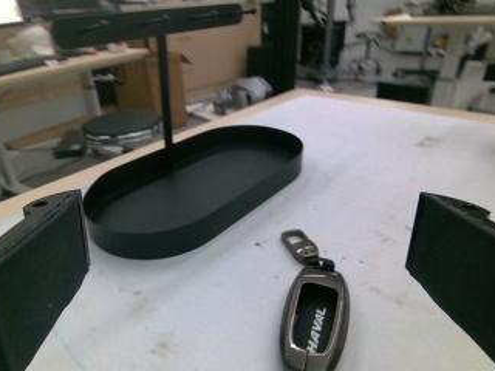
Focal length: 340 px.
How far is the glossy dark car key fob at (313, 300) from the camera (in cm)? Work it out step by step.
Physical size: about 4.0 cm
Edges: (288, 300), (348, 302)
Apparent size = sqrt((348 - 288)^2 + (302 - 300)^2) = 60 px
Distance = focal length * physical size / apparent size = 340 * 4.0 / 60 = 22.7 cm
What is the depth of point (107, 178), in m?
0.390
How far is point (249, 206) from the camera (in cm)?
35.4
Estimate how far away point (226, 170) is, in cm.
44.7
